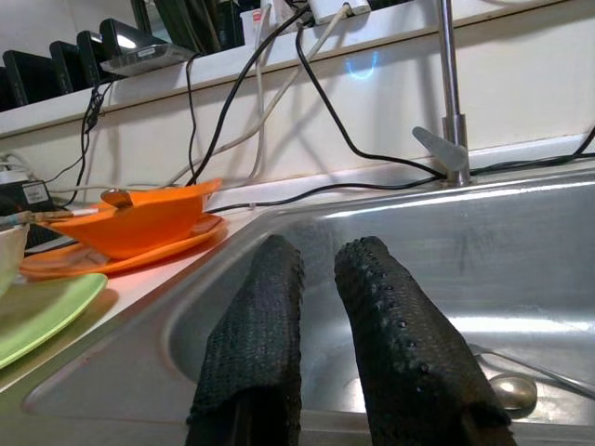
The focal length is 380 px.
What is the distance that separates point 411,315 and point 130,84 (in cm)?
65.6

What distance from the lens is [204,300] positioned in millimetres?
303

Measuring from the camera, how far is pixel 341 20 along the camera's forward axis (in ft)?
1.63

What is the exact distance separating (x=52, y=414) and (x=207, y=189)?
0.972 ft

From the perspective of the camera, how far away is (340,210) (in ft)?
1.62

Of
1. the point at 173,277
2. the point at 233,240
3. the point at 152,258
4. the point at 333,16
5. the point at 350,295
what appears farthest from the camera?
the point at 333,16

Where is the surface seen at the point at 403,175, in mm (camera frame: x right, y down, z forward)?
(153, -65, 546)

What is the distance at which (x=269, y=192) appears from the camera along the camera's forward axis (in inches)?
24.01

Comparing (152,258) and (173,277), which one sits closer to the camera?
(173,277)

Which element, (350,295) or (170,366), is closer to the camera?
(350,295)

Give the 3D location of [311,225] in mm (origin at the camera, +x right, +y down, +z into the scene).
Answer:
(17, 7, 483)

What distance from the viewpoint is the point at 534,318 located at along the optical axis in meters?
0.45

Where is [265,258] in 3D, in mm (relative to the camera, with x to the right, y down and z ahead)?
(-8, 9, 91)

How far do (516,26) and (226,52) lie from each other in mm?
389

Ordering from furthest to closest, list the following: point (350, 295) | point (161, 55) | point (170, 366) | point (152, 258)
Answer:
point (161, 55)
point (152, 258)
point (170, 366)
point (350, 295)

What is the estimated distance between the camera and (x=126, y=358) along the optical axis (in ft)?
0.65

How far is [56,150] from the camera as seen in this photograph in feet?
2.33

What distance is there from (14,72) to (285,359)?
899 mm

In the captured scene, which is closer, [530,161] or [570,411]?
[570,411]

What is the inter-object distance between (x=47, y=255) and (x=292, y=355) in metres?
0.49

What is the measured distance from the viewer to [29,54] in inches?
28.90

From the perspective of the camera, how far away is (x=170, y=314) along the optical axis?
25.5cm

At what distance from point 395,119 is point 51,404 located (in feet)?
1.67
